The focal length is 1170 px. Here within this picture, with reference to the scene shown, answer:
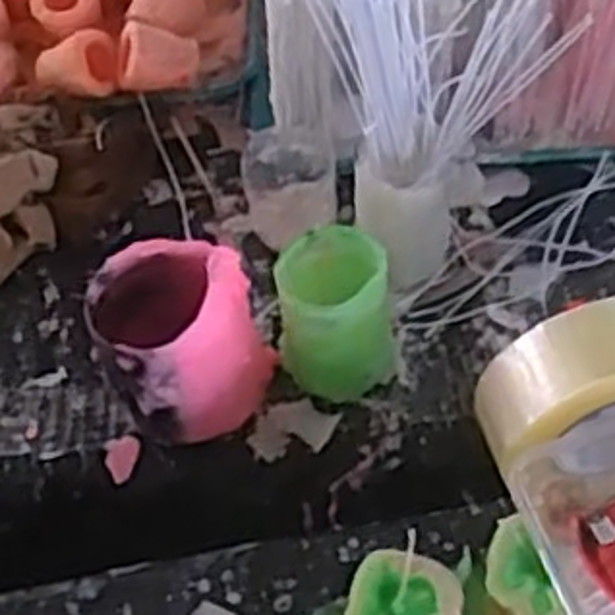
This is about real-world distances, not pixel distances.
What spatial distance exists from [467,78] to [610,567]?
0.309m

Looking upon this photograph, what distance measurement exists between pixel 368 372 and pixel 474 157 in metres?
0.200

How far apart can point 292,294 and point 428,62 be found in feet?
0.532

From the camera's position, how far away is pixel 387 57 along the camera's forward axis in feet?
2.256

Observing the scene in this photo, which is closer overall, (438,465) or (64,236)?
(438,465)

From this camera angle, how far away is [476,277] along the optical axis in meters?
0.783

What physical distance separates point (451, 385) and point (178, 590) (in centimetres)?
21.0

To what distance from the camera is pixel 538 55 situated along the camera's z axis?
70.4cm

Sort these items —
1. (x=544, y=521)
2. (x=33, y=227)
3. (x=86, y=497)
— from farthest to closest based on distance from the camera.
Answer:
1. (x=33, y=227)
2. (x=86, y=497)
3. (x=544, y=521)

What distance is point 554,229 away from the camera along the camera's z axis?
79.2cm

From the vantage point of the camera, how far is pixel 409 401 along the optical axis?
745 millimetres

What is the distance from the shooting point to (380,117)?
714 millimetres

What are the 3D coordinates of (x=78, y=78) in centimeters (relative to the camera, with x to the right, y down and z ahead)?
(-16.8, -16.8, 86.3)

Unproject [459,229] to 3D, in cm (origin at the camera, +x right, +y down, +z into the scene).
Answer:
(10.4, -5.4, 80.0)

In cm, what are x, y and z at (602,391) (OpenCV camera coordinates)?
(15.2, 4.3, 59.8)

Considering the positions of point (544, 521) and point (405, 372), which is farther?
point (405, 372)

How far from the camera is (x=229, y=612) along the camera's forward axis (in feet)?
2.174

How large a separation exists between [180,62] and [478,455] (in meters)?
0.362

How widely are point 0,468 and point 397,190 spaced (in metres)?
0.302

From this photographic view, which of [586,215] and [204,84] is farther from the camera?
[204,84]

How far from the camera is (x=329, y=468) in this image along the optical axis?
0.722 m

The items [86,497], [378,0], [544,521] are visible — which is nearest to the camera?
[544,521]

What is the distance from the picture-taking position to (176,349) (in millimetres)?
649
